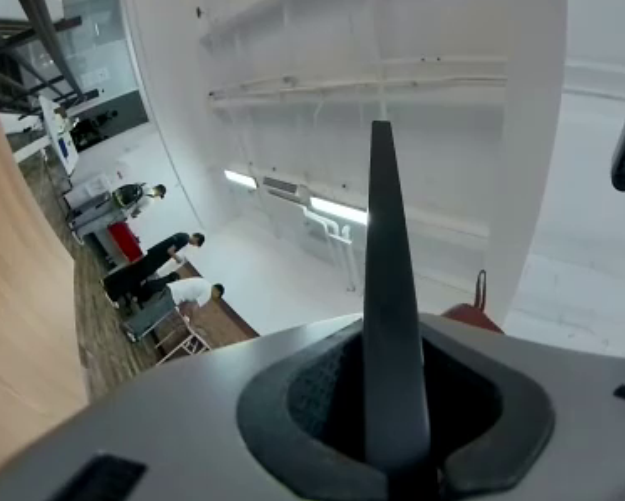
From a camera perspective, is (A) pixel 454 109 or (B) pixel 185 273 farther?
(B) pixel 185 273

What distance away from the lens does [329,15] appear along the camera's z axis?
2167 millimetres

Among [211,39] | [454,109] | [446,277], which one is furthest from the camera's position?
[211,39]

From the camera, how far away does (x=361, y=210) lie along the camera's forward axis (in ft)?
9.442

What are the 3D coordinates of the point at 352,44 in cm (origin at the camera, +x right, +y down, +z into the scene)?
(32.4, -224.8, 219.8)

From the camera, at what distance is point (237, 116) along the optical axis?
466.3cm

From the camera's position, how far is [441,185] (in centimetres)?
249.5

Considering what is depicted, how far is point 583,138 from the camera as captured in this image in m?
1.168

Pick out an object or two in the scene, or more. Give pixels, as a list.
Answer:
- thin dark blade [392, 304]

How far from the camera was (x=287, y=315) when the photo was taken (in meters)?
4.179

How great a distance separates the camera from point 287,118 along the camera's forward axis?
362.7 cm

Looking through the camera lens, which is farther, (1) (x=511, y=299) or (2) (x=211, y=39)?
(2) (x=211, y=39)

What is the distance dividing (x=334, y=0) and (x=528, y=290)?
13.917 feet

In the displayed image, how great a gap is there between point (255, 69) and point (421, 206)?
11.488 feet

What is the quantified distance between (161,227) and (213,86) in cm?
323.3

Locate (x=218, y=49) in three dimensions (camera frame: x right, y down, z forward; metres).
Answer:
(-2.102, -3.749, 4.079)

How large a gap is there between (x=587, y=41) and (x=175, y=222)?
23.397 feet

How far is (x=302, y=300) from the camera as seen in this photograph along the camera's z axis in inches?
169.25
